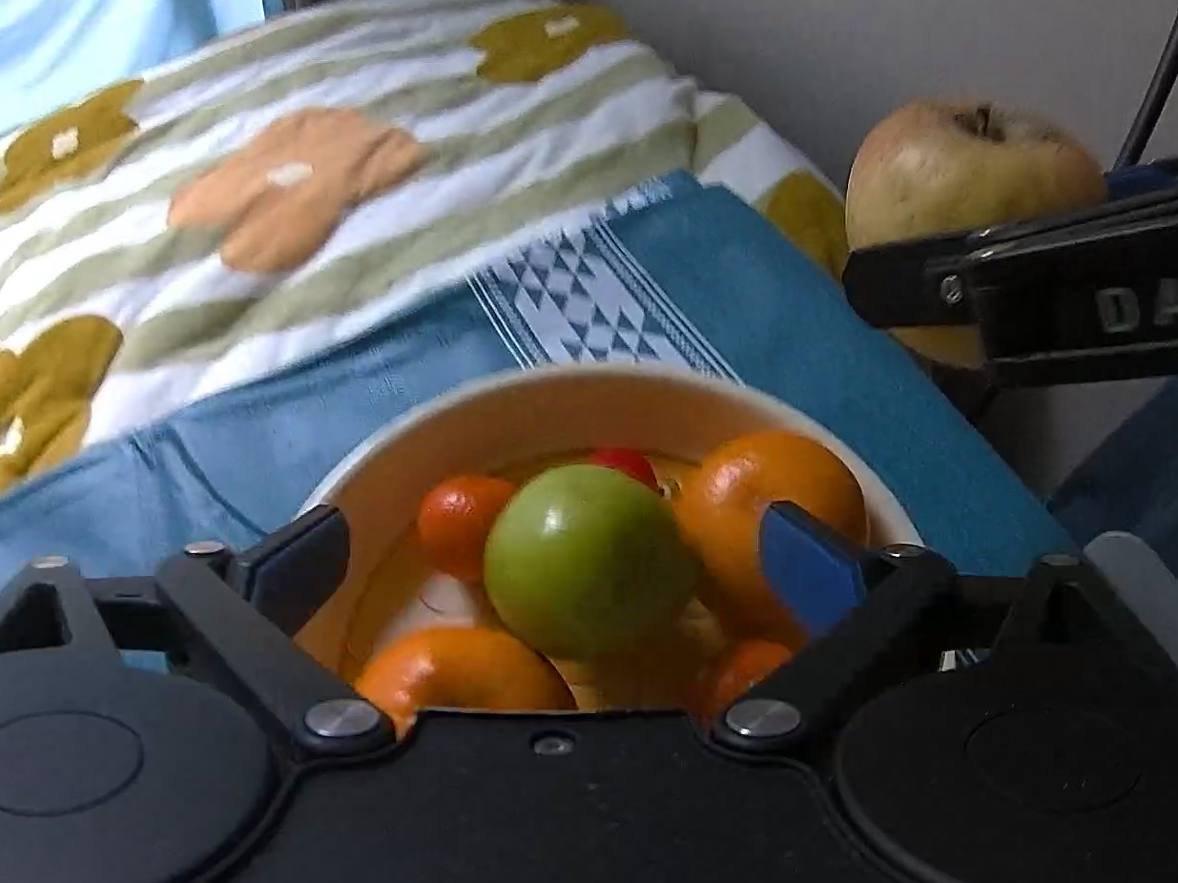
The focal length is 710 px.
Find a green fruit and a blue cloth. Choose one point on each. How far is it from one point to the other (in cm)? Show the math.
Green fruit: pixel (589, 563), depth: about 17.0 cm
Blue cloth: pixel (184, 482), depth: about 26.0 cm
Gap across the image: about 16.0 cm
Depth gap = 26.0 - 17.0 = 9.0 cm
Distance = sqrt(gap across the image^2 + depth gap^2) = sqrt(16.0^2 + 9.0^2) = 18.4 cm
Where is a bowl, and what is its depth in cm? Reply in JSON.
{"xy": [470, 402], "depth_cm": 24.1}
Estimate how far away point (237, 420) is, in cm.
28.1
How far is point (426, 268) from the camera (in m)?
0.637
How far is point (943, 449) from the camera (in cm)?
24.0
